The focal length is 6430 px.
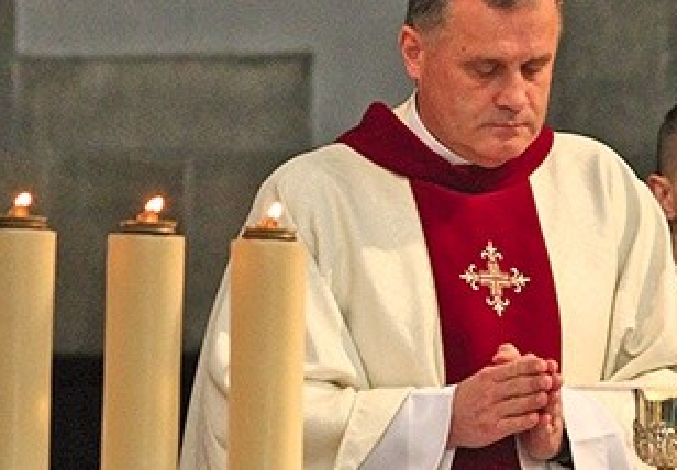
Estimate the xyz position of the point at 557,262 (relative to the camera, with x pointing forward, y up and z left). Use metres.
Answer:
(11.86, -0.05, -0.40)

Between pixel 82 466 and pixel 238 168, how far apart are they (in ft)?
3.01

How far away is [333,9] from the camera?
16.9 meters

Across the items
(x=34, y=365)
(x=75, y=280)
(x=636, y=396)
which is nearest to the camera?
(x=34, y=365)

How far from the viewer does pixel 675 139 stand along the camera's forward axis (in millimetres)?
14474

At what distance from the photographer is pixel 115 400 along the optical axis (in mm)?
8709

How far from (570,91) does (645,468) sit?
17.9 feet

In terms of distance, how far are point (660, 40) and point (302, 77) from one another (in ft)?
3.17

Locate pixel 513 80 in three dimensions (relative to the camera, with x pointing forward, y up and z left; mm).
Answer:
(11435, 275, -310)

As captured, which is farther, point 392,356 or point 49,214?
point 49,214

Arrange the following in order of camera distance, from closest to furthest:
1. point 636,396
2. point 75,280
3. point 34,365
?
point 34,365, point 636,396, point 75,280

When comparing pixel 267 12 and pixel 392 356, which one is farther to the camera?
pixel 267 12

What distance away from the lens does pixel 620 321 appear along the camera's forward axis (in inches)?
462

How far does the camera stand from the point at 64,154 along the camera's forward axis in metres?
16.8

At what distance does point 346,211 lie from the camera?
11.8 m

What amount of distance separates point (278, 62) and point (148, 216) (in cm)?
809

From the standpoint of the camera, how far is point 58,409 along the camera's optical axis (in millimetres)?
16541

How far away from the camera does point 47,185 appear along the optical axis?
16771 mm

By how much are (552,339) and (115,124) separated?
17.5 ft

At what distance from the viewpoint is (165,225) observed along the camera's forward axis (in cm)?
879

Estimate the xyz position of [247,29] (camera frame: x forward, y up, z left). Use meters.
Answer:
(16.95, 0.54, 0.24)

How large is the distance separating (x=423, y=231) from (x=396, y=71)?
16.1 ft
